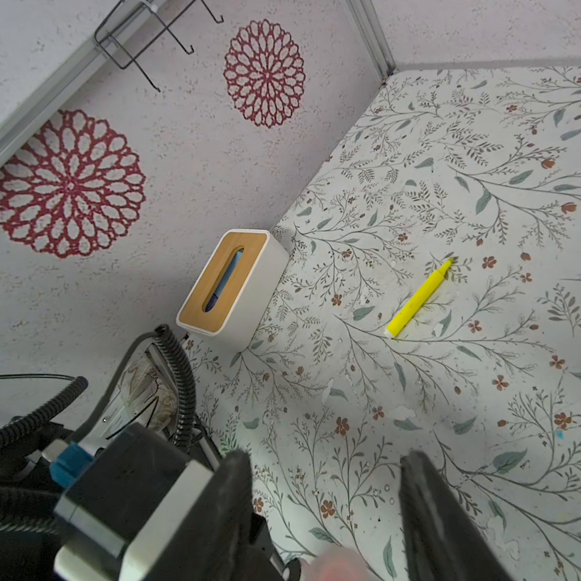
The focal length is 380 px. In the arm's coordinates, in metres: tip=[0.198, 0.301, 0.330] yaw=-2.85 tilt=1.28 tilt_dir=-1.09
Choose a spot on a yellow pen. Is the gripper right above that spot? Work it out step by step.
Yellow pen: pixel (438, 275)
Where the gripper would land: (538, 580)
Gap right in the picture ≈ -0.011 m
Gap up in the picture ≈ 0.276 m
Picture right, in the arm's axes = (cos(yaw), sin(yaw)) = (cos(-2.85), sin(-2.85)) = (-0.958, -0.287)
Picture up, in the arm's axes = (-sin(yaw), cos(yaw)) = (0.287, -0.958)
Move = gap right × picture right + gap up × picture up = -0.011 × (-0.958, -0.287) + 0.276 × (0.287, -0.958) = (0.090, -0.261) m
Goal = tip + move = (0.198, 0.301) + (0.090, -0.261) = (0.288, 0.040) m
Length of the move = √(0.090² + (-0.261)²) = 0.276 m
Lined up (within 0.02 m)? 0.276 ≥ 0.02, so no
